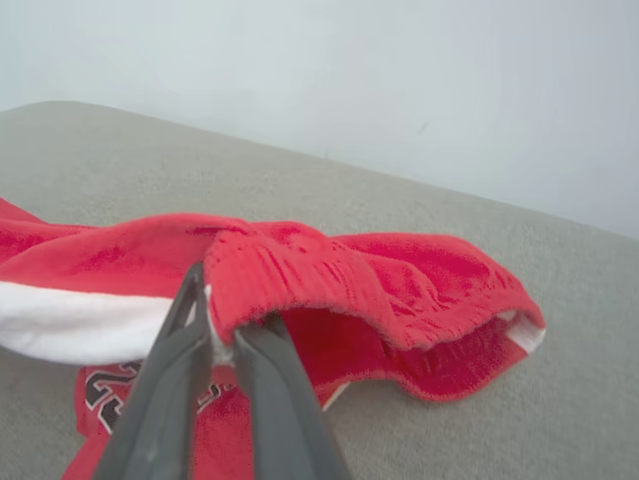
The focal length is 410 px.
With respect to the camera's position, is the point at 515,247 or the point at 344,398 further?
the point at 515,247

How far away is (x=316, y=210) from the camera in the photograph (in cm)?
35.4

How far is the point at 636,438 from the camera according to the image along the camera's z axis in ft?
0.68

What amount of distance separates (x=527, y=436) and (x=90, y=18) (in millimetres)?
848

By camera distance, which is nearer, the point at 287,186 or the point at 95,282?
the point at 95,282

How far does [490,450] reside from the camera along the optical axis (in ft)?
0.64

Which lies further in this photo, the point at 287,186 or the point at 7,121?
the point at 7,121

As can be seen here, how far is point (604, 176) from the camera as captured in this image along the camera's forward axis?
508mm

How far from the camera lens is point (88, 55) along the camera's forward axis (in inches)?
28.62

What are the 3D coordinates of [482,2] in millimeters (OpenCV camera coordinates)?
(166, -247, 476)

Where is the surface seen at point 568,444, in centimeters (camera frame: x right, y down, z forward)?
(11.1, 9.3, 20.2)

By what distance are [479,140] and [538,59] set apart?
98 millimetres

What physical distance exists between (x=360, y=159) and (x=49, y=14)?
66.1cm

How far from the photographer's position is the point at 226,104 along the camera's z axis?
25.89 inches

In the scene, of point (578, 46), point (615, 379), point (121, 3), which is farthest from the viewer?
point (121, 3)

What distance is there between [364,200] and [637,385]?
22.1cm

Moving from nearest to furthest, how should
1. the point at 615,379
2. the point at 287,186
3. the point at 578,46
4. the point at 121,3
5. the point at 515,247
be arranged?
the point at 615,379, the point at 515,247, the point at 287,186, the point at 578,46, the point at 121,3

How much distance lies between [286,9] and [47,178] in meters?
0.38

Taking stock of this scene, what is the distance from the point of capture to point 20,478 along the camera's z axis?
161 mm

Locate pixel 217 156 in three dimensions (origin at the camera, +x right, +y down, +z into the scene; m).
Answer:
(-0.110, -0.090, 0.439)

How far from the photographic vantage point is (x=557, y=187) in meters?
0.53

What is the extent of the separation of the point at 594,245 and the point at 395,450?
0.832 ft

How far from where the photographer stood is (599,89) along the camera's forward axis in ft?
1.55
